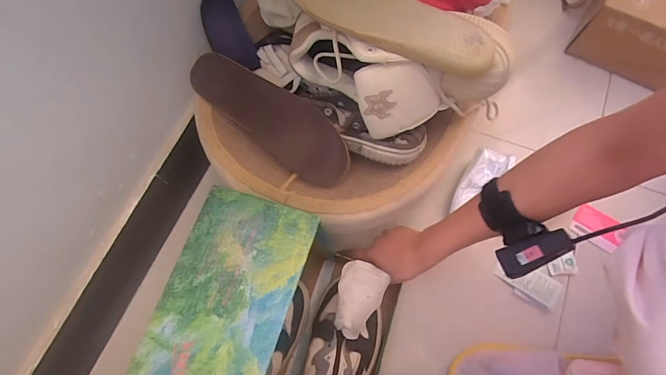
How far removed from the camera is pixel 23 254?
15.92 inches

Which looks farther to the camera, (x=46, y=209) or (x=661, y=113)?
(x=46, y=209)

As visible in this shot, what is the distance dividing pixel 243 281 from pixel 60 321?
28.0 cm

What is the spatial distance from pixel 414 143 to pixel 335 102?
11.6 cm

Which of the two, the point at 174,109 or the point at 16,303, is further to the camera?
the point at 174,109

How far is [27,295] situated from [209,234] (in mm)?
231

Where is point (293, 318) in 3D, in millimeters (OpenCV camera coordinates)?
(-51, 170, 485)

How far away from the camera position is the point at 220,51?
1.641ft

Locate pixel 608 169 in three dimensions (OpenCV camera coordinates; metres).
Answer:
(0.235, -0.016, 0.319)

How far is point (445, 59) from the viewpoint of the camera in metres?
0.360

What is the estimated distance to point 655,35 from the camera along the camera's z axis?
61.7 cm

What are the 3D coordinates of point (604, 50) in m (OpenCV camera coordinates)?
(0.497, -0.251, 0.684)

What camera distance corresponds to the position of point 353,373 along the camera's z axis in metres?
0.455

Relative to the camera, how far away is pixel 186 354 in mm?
322

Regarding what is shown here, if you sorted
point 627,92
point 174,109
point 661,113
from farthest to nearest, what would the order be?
1. point 627,92
2. point 174,109
3. point 661,113

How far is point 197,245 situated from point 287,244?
3.44 inches

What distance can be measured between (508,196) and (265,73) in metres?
0.333

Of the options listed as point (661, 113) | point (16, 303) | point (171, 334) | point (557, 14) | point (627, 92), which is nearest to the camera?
point (661, 113)

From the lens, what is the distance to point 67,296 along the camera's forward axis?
1.474 ft

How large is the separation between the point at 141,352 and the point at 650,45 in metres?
0.863

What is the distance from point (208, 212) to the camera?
0.369 m

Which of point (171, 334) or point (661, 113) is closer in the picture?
point (661, 113)

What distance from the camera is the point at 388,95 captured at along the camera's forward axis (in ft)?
1.282
